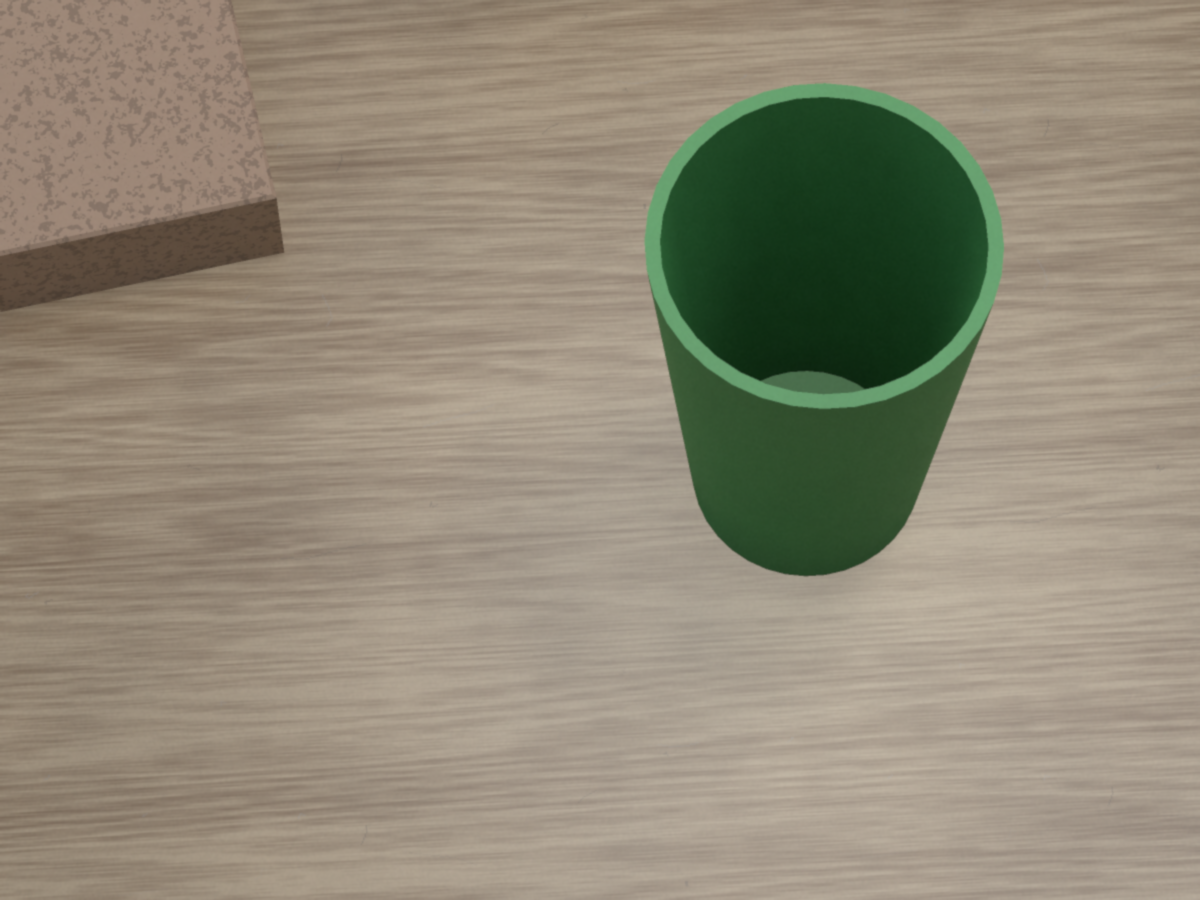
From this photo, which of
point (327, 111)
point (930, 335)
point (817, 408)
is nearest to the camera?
point (817, 408)

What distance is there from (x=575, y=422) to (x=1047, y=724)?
0.395ft

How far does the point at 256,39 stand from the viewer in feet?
3.81

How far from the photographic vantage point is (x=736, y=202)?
3.453ft

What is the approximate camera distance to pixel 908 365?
109.7 cm

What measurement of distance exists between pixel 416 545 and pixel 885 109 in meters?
0.15

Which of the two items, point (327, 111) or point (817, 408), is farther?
point (327, 111)

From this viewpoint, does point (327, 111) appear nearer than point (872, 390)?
No

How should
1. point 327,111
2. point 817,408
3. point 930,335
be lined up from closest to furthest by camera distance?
point 817,408
point 930,335
point 327,111

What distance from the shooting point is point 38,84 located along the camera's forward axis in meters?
1.12

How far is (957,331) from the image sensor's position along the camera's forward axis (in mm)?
1050

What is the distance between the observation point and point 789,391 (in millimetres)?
1003

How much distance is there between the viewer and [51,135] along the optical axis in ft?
3.67

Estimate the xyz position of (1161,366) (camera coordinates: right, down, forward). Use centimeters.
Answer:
(12.1, -1.8, 112.8)

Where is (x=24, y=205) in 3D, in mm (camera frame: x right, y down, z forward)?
(-122, -52, 1112)

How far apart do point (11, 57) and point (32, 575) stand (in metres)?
0.11

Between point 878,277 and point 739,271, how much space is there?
29mm

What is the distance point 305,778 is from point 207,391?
9.1 cm

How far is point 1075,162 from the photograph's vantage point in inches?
45.16

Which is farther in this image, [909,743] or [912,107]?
[909,743]

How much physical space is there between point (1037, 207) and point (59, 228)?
21.2 cm

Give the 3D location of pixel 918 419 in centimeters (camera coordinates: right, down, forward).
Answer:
(6.2, -0.6, 102.7)

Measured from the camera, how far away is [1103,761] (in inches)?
43.03
